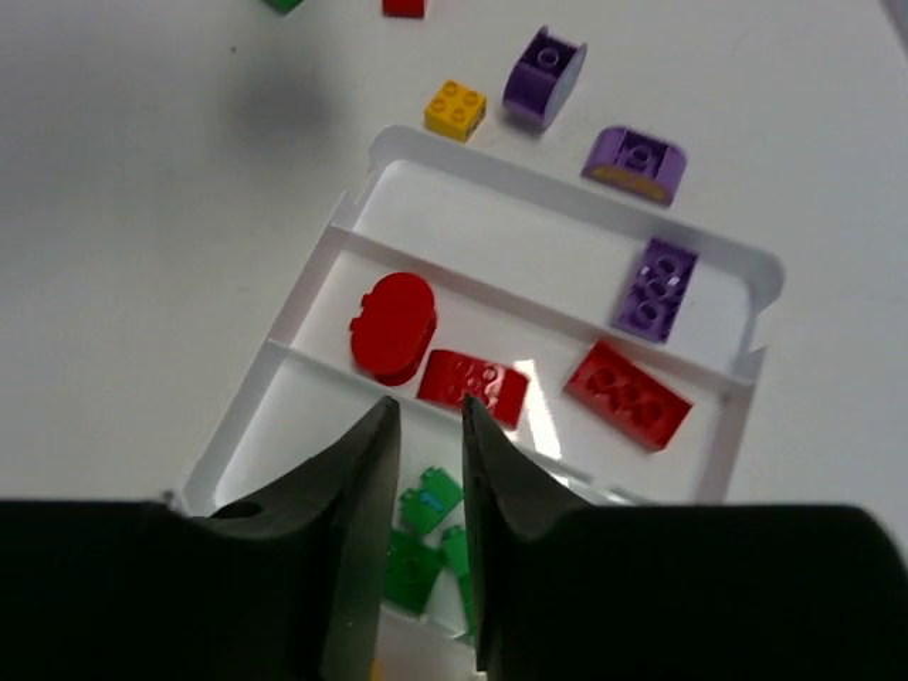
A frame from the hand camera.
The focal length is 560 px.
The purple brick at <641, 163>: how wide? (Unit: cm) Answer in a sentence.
The real width of the purple brick at <641, 163> is roughly 3.9 centimeters.
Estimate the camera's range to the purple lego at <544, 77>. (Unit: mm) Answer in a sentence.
Looking through the camera, the purple lego at <544, 77> is about 354 millimeters away.
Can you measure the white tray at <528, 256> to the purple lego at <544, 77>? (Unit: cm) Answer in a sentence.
The actual distance between the white tray at <528, 256> and the purple lego at <544, 77> is close to 11.4 centimeters.
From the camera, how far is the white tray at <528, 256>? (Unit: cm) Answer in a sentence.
Seen from the camera, the white tray at <528, 256> lies at a depth of 36.2 centimeters.
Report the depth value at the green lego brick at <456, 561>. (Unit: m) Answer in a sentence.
Along the camera's viewing axis, the green lego brick at <456, 561> is 0.280 meters out.
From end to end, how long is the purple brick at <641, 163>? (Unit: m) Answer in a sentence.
End to end, the purple brick at <641, 163> spans about 0.060 meters.
